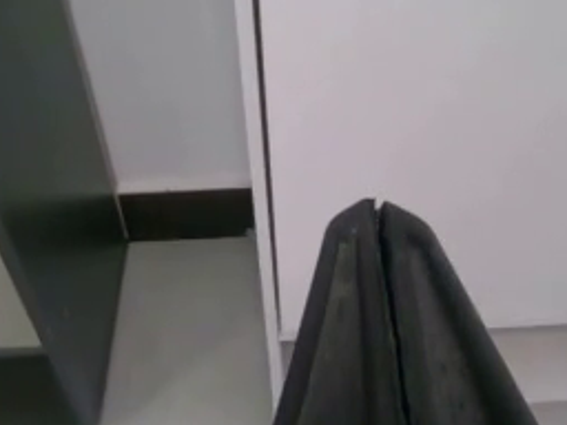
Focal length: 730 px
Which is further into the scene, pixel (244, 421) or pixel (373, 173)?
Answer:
That's pixel (244, 421).
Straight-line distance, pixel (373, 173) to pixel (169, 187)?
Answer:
I'd say 30.3 centimetres.
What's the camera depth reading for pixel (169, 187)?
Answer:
Its depth is about 63.1 centimetres.
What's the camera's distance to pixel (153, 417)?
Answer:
Approximately 52.5 centimetres.
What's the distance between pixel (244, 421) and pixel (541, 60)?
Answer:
roughly 32.9 centimetres
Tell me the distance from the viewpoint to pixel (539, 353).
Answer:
Estimated at 51.3 centimetres.
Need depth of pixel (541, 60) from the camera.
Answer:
About 32.3 centimetres.
